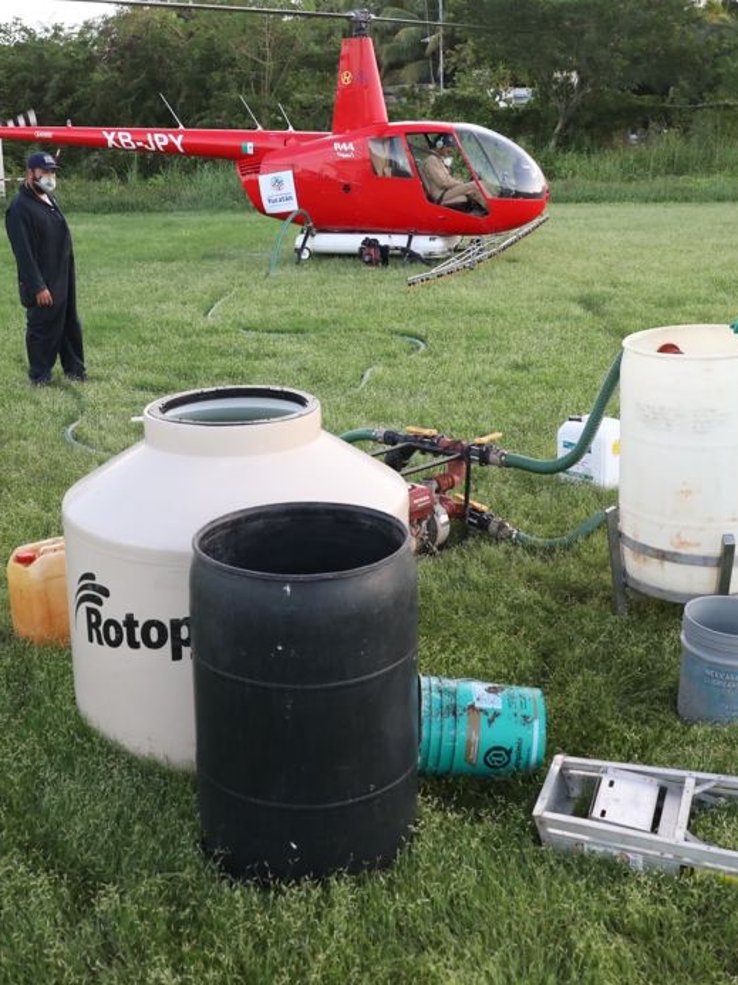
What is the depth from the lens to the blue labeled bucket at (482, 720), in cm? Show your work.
Edges: (420, 726), (546, 726)
Actual span parallel to the image plane: about 35.7 cm
Span in pixels = 546 - 420 = 126 px
Focal length: about 1100 px
Depth = focal length * actual span / span in pixels = 1100 * 35.7 / 126 = 311.7 cm
